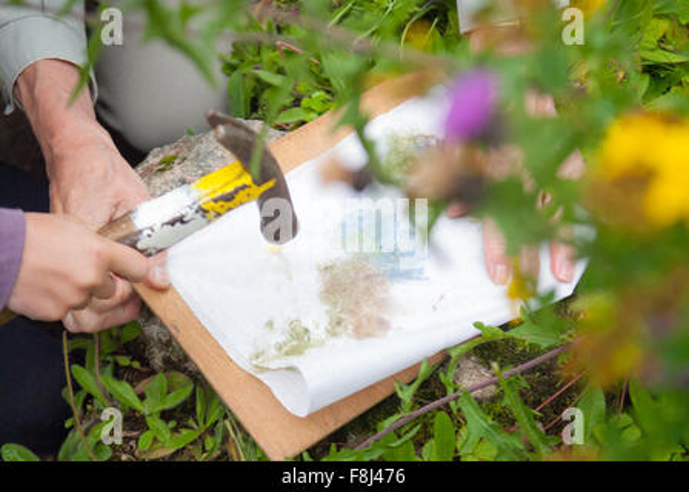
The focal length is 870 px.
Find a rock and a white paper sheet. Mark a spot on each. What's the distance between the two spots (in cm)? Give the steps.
Rock: at (162, 182), depth: about 90.1 cm
White paper sheet: at (292, 283), depth: about 80.2 cm
Gap in the image plane: about 17.4 cm
Depth gap = 90.1 - 80.2 = 9.9 cm
Straight-line distance = sqrt(gap in the image plane^2 + depth gap^2) = sqrt(17.4^2 + 9.9^2) = 20.0 cm
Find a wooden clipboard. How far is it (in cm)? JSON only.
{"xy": [234, 377], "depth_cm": 76.3}
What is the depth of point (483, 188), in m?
0.440
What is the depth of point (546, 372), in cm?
78.2
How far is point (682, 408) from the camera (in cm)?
45.8
